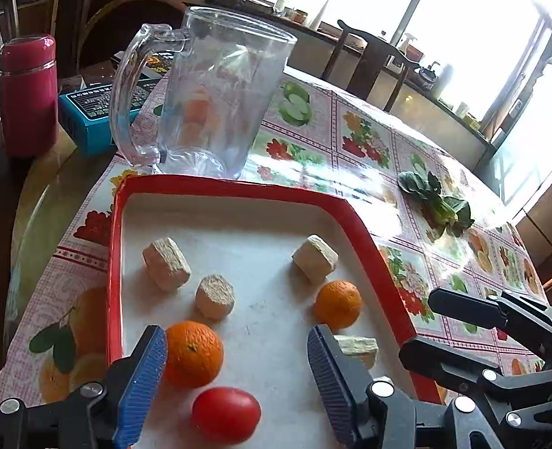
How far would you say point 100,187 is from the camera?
0.215 m

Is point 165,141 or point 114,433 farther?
point 165,141

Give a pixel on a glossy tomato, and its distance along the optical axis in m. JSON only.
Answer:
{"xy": [226, 414], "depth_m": 0.118}

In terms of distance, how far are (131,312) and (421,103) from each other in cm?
181.6

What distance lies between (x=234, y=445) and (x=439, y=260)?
339 mm

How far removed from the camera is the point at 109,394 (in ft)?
0.206

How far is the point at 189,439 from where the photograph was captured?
4.76 inches

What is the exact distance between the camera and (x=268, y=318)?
0.639 feet

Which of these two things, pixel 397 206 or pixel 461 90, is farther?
pixel 461 90

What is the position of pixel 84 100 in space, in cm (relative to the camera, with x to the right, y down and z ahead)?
(-18.7, -13.3, 23.8)

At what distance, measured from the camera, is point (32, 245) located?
15.9cm

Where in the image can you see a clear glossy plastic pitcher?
[213, 97]

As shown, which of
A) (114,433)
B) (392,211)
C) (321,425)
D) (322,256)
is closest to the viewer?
(114,433)

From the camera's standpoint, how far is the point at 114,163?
9.49 inches

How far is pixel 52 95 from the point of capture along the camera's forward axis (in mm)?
227

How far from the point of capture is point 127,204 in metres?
0.196

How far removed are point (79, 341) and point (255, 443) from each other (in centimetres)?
11.7

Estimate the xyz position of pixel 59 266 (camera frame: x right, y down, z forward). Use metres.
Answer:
(-0.141, 0.025, 0.156)

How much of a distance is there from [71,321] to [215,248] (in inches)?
4.50
